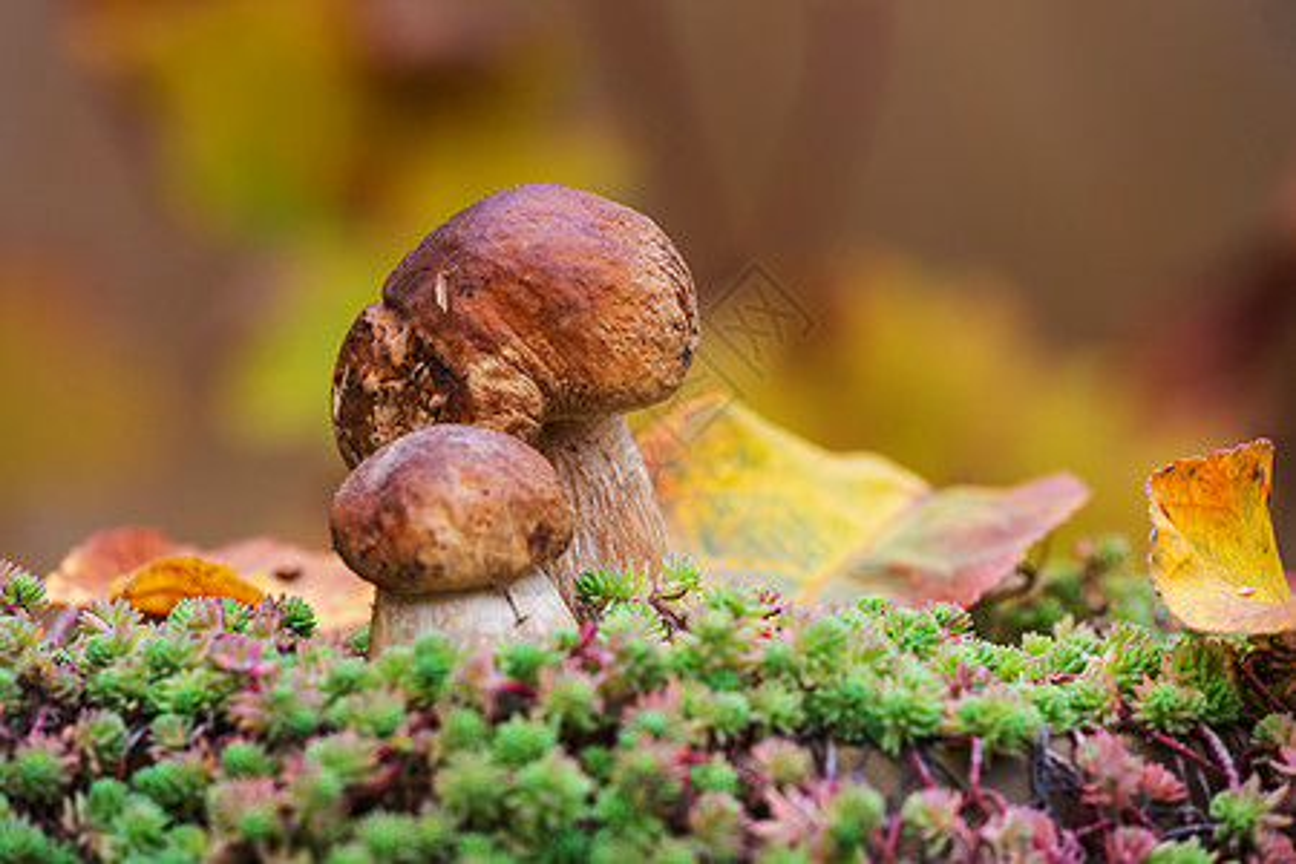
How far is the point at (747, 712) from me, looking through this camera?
around 0.339m
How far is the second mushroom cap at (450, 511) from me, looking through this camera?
around 0.353m
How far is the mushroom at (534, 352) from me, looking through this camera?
around 0.394m
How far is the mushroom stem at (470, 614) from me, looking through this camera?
around 0.363m
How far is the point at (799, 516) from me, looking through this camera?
around 0.538m
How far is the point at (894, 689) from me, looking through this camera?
around 0.347m
